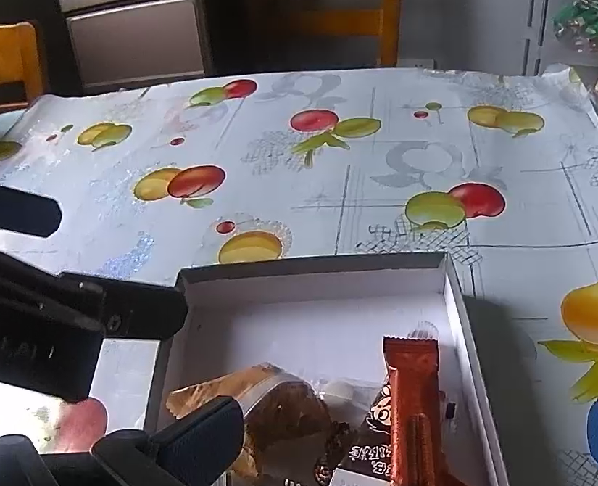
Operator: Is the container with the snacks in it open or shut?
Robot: Open, with no lid on
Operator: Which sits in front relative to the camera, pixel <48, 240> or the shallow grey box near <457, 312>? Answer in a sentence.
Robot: Weighing pixel <48, 240> against the shallow grey box near <457, 312> for camera distance, the nearer is the shallow grey box near <457, 312>.
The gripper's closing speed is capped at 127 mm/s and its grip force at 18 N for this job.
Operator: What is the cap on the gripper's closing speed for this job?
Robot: 127 mm/s
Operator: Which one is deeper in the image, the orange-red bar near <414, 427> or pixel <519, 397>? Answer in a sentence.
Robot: Of pixel <519, 397> and the orange-red bar near <414, 427>, the one with the larger depth is pixel <519, 397>.
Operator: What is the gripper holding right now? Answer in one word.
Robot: Nothing
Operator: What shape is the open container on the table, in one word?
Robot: Rectangular
